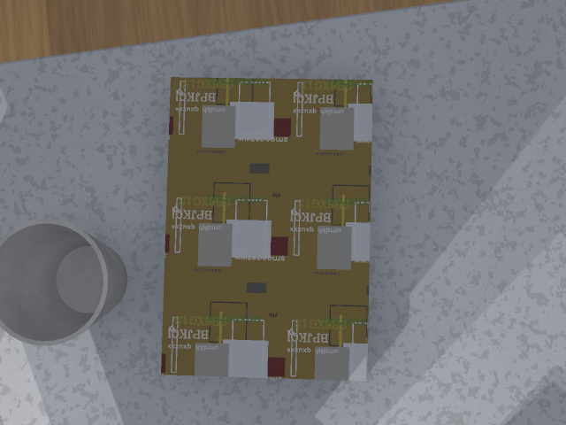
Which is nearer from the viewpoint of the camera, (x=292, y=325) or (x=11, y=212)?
(x=292, y=325)

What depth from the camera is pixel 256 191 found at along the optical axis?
0.629 m

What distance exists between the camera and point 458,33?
655 millimetres

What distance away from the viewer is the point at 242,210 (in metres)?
0.629

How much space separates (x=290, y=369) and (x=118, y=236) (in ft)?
0.540

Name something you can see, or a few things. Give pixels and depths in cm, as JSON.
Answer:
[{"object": "book", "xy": [268, 228], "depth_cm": 62.7}]

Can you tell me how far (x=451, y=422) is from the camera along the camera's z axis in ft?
2.093

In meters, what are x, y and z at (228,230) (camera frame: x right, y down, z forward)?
(-0.039, 0.013, 0.629)

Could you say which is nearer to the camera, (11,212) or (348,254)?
(348,254)

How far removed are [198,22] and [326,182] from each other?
2.435 feet

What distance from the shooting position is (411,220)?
649 mm

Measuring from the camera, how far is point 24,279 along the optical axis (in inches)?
23.80

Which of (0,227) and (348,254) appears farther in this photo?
(0,227)

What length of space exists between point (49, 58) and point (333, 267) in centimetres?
27.2

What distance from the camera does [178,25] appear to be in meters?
1.304

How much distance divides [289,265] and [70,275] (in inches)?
6.61

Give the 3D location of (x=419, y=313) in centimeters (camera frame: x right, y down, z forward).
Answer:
(10.1, 7.5, 64.4)

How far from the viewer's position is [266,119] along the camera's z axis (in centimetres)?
63.2
